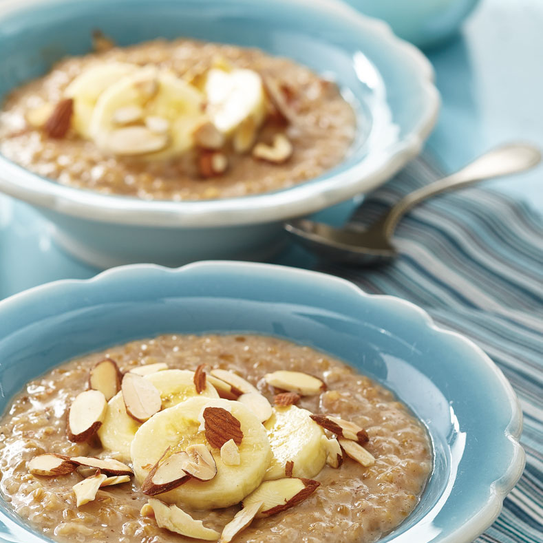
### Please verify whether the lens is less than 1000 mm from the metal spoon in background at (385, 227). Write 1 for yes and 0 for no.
1

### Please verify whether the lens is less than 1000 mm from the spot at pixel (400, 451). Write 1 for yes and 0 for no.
1

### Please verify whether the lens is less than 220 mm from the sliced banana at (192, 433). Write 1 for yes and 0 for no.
0

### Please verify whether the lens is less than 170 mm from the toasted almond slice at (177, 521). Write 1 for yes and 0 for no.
0

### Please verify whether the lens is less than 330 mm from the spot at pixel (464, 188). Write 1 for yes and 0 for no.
0

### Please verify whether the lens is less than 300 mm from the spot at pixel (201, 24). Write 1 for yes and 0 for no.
0

